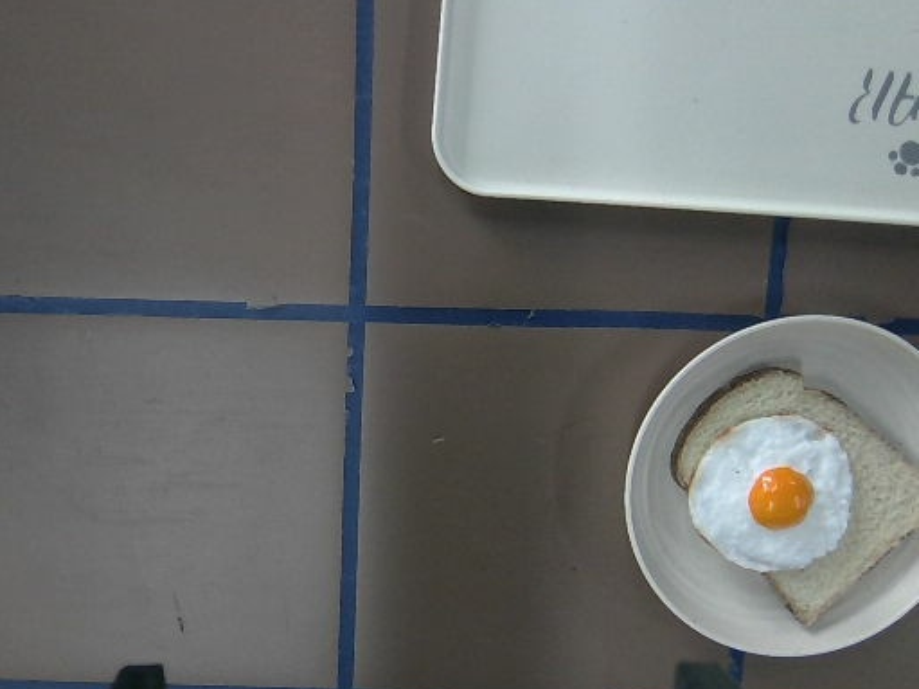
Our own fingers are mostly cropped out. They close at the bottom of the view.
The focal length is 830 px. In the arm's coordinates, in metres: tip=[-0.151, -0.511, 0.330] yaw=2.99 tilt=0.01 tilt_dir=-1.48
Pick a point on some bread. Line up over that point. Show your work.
Bread: at (885, 508)
Where the gripper would land: (375, 425)
Gap right in the picture ≈ 0.292 m
Gap up in the picture ≈ -0.050 m
Picture right, in the arm's axes = (cos(yaw), sin(yaw)) = (cos(2.99), sin(2.99)) = (-0.989, 0.151)
Picture up, in the arm's axes = (-sin(yaw), cos(yaw)) = (-0.151, -0.989)
Move = gap right × picture right + gap up × picture up = 0.292 × (-0.989, 0.151) + (-0.050) × (-0.151, -0.989) = (-0.281, 0.094) m
Target = tip + move = (-0.151, -0.511) + (-0.281, 0.094) = (-0.432, -0.417) m
Distance to move = √((-0.281)² + 0.094²) = 0.296 m
Lined up before the move (within 0.02 m)? 0.296 ≥ 0.02, so no
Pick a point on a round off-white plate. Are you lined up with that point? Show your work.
Round off-white plate: at (844, 357)
Where the gripper would land: (375, 425)
Gap right in the picture ≈ 0.268 m
Gap up in the picture ≈ 0.037 m
Picture right, in the arm's axes = (cos(yaw), sin(yaw)) = (cos(2.99), sin(2.99)) = (-0.989, 0.151)
Picture up, in the arm's axes = (-sin(yaw), cos(yaw)) = (-0.151, -0.989)
Move = gap right × picture right + gap up × picture up = 0.268 × (-0.989, 0.151) + 0.037 × (-0.151, -0.989) = (-0.271, 0.004) m
Target = tip + move = (-0.151, -0.511) + (-0.271, 0.004) = (-0.422, -0.507) m
Distance to move = √((-0.271)² + 0.004²) = 0.271 m
Lined up (within 0.02 m)? 0.271 ≥ 0.02, so no
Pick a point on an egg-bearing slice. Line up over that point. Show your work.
Egg-bearing slice: at (772, 490)
Where the gripper would land: (375, 425)
Gap right in the picture ≈ 0.221 m
Gap up in the picture ≈ -0.036 m
Picture right, in the arm's axes = (cos(yaw), sin(yaw)) = (cos(2.99), sin(2.99)) = (-0.989, 0.151)
Picture up, in the arm's axes = (-sin(yaw), cos(yaw)) = (-0.151, -0.989)
Move = gap right × picture right + gap up × picture up = 0.221 × (-0.989, 0.151) + (-0.036) × (-0.151, -0.989) = (-0.213, 0.069) m
Target = tip + move = (-0.151, -0.511) + (-0.213, 0.069) = (-0.364, -0.442) m
Distance to move = √((-0.213)² + 0.069²) = 0.224 m
Lined up before the move (within 0.02 m)? 0.224 ≥ 0.02, so no
